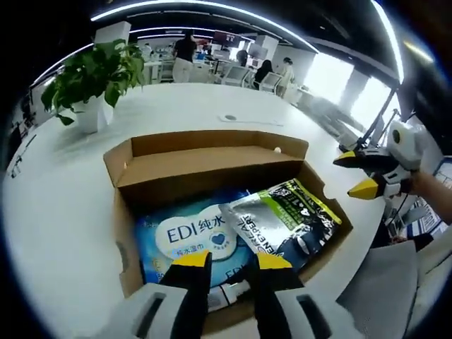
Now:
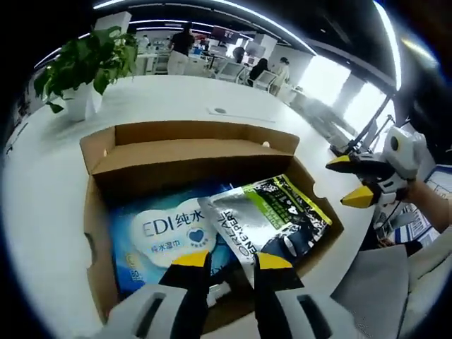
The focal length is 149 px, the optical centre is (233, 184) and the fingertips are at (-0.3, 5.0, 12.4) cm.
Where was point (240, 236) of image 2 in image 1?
[258, 238]
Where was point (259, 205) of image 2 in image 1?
[274, 208]
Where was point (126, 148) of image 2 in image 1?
[144, 159]
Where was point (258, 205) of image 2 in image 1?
[273, 208]
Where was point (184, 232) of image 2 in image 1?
[207, 236]
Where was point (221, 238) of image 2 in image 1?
[241, 240]
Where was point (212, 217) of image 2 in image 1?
[232, 222]
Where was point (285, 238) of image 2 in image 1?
[298, 238]
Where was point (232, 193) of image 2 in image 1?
[249, 199]
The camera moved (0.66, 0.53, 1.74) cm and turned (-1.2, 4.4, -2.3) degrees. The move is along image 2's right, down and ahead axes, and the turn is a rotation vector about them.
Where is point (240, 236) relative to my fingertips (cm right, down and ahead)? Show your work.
Same point in image 1: (258, 238)
Lens distortion: small
Without the rotation = (258, 238) rotated by (1.2, -4.4, 2.3) degrees = (244, 235)
Shift in x = 244 - 240 = 4 px, too small to triangulate
Estimated depth ≈ 14.4 cm
Right of the camera ≈ 0.8 cm
Down from the camera ≈ 5.3 cm
Offset = (right, down, depth) - fingertips = (0.8, 5.3, 14.4) - (-0.3, 5.0, 12.4) = (1.1, 0.3, 2.0) cm
If I closed now, would that point be between the fingertips? no
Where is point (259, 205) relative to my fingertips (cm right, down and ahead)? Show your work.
Same point in image 1: (274, 208)
Lens distortion: small
Without the rotation = (274, 208) rotated by (1.2, -4.4, 2.3) degrees = (261, 206)
Shift in x = 261 - 259 = 2 px, too small to triangulate
Estimated depth ≈ 18.2 cm
Right of the camera = (x - centre x) × depth / focal length = (259 - 233) × 18.2 / 149 = 3.2 cm
Down from the camera = (y - centre y) × depth / focal length = (205 - 184) × 18.2 / 149 = 2.6 cm
Offset = (right, down, depth) - fingertips = (3.2, 2.6, 18.2) - (-0.3, 5.0, 12.4) = (3.5, -2.4, 5.8) cm
If I closed now, would that point be between the fingertips? no
